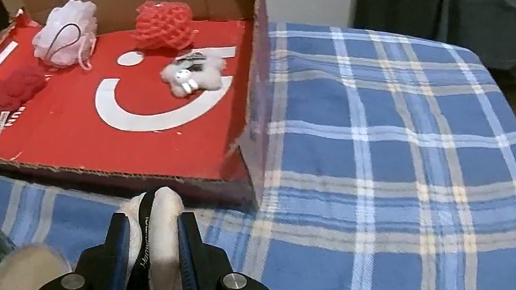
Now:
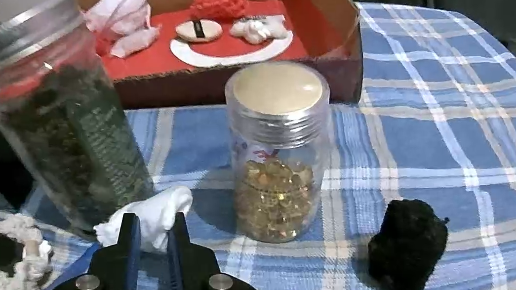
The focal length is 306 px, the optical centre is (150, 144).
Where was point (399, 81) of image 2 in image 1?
[335, 179]
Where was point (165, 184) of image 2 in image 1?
hidden
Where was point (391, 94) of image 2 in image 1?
[310, 203]
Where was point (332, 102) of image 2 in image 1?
[221, 209]
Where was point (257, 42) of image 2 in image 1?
[182, 95]
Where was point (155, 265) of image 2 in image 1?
out of view
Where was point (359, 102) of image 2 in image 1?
[258, 211]
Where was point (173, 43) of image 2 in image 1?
[102, 86]
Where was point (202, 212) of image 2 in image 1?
out of view
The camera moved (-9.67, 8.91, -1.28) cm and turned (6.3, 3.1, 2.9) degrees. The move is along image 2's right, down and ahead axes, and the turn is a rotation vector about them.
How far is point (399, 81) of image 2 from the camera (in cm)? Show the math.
In image 1: (335, 179)
Lens distortion: too large to triangulate
Estimated depth ~ 18.9 cm
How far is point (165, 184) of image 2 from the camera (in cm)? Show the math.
In image 1: hidden, so can't triangulate
Estimated depth ~ 18.9 cm
